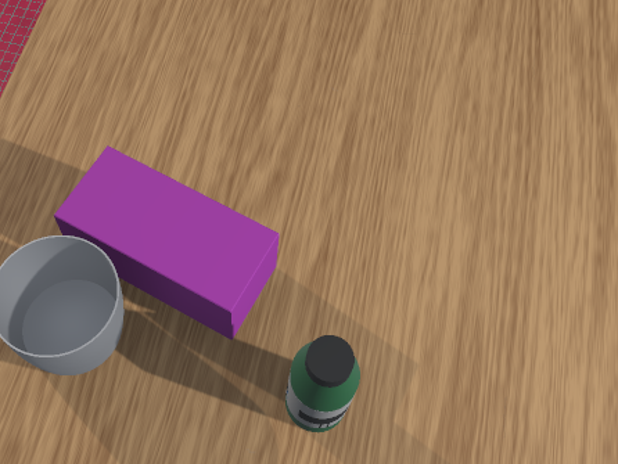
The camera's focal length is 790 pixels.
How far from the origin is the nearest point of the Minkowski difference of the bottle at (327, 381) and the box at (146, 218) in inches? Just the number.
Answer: 2.2
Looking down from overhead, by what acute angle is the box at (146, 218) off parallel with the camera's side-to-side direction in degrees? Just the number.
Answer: 28
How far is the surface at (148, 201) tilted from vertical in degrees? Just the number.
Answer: 90
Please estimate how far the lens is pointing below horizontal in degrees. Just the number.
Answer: 64
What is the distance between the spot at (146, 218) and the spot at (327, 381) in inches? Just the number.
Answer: 7.4
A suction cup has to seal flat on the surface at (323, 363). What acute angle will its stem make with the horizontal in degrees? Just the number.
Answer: 90
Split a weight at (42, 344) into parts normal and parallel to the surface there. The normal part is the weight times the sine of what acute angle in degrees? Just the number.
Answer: 90
